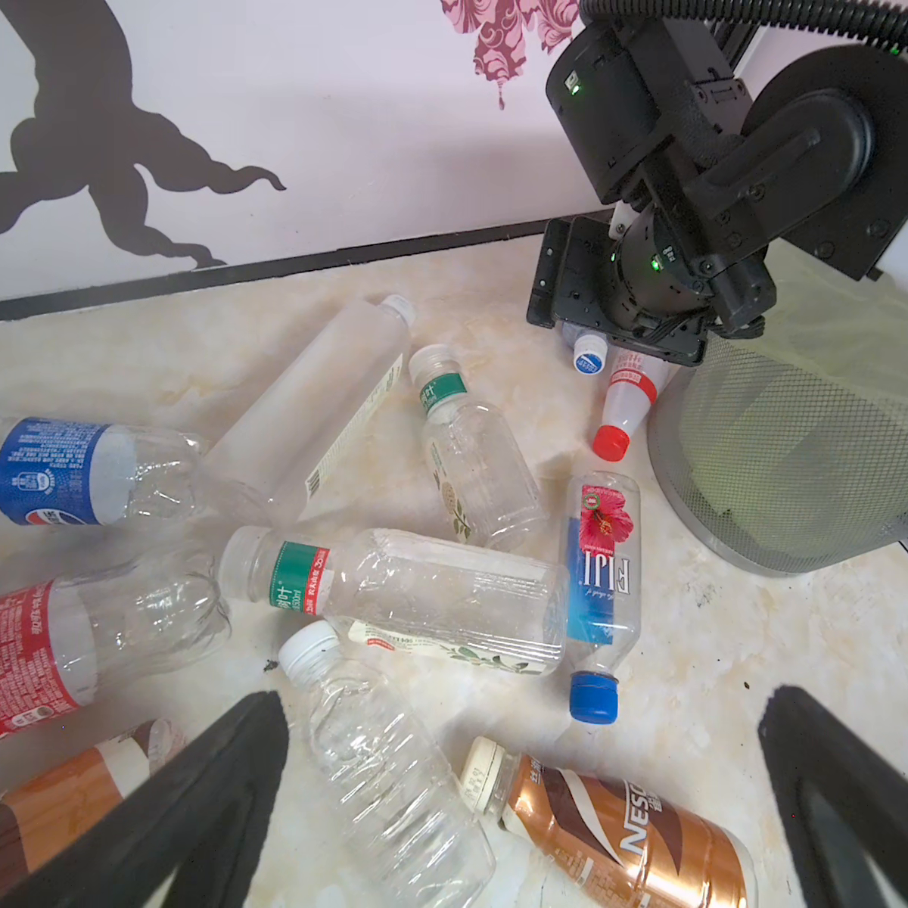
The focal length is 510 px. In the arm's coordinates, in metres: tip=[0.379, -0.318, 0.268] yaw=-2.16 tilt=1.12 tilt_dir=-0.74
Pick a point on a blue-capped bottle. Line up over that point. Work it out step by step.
Blue-capped bottle: pixel (35, 471)
Spot straight below the gripper: (384, 798)
Error right in the image ≈ -0.205 m
Error up in the image ≈ 0.130 m
Image right, in the arm's axes = (cos(yaw), sin(yaw)) = (cos(-2.16), sin(-2.16)) = (-0.556, -0.831)
Image up, in the arm's axes = (-sin(yaw), cos(yaw)) = (0.831, -0.556)
Move = error right × image right + error up × image up = -0.205 × (-0.556, -0.831) + 0.130 × (0.831, -0.556) = (0.222, 0.098) m
Goal = tip + move = (0.379, -0.318) + (0.222, 0.098) = (0.601, -0.220) m
Length of the move = √(0.222² + 0.098²) = 0.243 m
Lined up already (within 0.02 m)? 0.243 ≥ 0.02, so no
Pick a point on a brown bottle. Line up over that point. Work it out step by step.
Brown bottle: pixel (645, 856)
Spot straight below the gripper: (384, 798)
Error right in the image ≈ 0.134 m
Error up in the image ≈ -0.025 m
Image right, in the arm's axes = (cos(yaw), sin(yaw)) = (cos(-2.16), sin(-2.16)) = (-0.556, -0.831)
Image up, in the arm's axes = (-sin(yaw), cos(yaw)) = (0.831, -0.556)
Move = error right × image right + error up × image up = 0.134 × (-0.556, -0.831) + (-0.025) × (0.831, -0.556) = (-0.095, -0.097) m
Goal = tip + move = (0.379, -0.318) + (-0.095, -0.097) = (0.284, -0.415) m
Length of the move = √((-0.095)² + (-0.097)²) = 0.136 m
Lined up already (within 0.02 m)? 0.136 ≥ 0.02, so no
